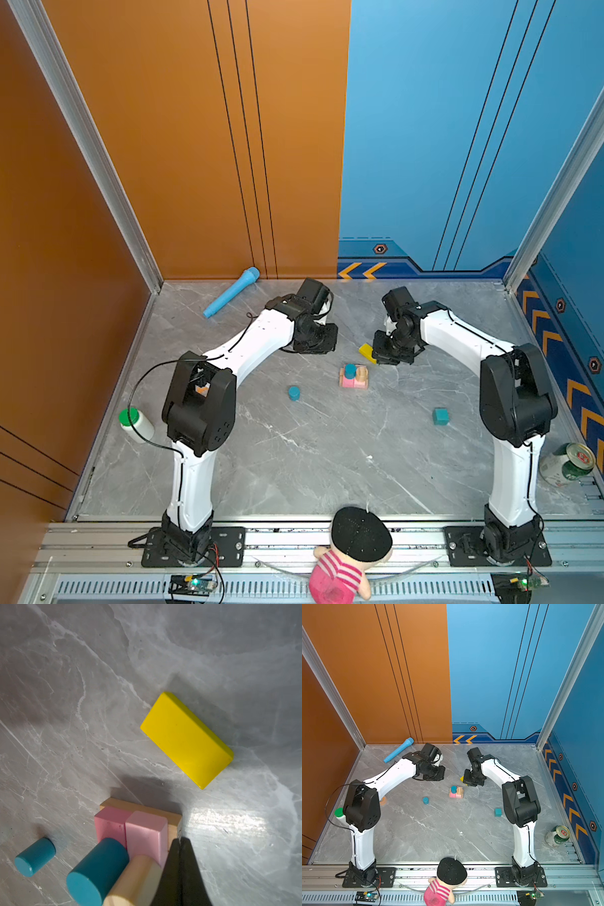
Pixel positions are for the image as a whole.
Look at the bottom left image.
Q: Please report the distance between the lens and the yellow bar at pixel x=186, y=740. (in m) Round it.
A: The depth is 0.11 meters.
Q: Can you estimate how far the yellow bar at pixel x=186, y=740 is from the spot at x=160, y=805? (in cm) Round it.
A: About 7 centimeters apart.
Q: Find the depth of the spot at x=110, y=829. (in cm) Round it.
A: Maybe 14 centimeters.
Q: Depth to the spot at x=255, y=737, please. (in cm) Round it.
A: That's 10 centimeters.
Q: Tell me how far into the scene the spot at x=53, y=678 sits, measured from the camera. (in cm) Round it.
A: The spot at x=53, y=678 sits about 17 centimeters away.
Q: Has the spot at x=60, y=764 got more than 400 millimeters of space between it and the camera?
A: No
